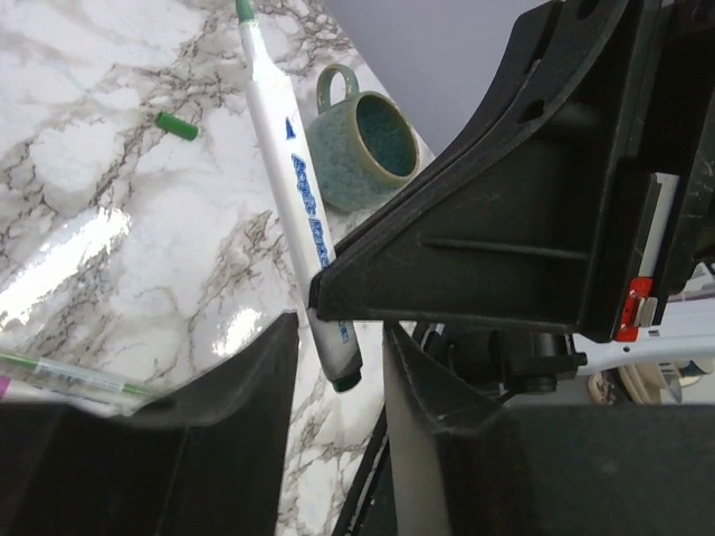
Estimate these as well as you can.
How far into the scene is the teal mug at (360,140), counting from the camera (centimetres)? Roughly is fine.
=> 38 centimetres.
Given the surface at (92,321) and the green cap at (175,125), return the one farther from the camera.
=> The green cap at (175,125).
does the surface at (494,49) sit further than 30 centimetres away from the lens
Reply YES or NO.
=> YES.
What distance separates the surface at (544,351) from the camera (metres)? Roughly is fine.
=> 0.42 metres.
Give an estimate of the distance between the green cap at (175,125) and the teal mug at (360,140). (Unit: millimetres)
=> 152 millimetres.
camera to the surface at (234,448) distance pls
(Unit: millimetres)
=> 77 millimetres.
